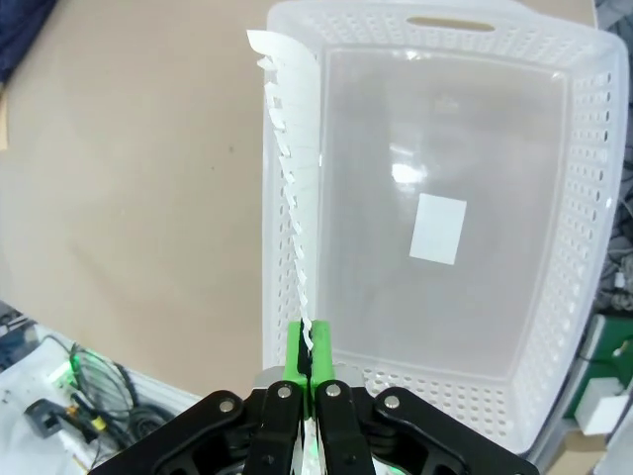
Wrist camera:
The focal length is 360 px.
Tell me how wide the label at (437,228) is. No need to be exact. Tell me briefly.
To grasp the label at (437,228), the gripper must open about 36 mm.
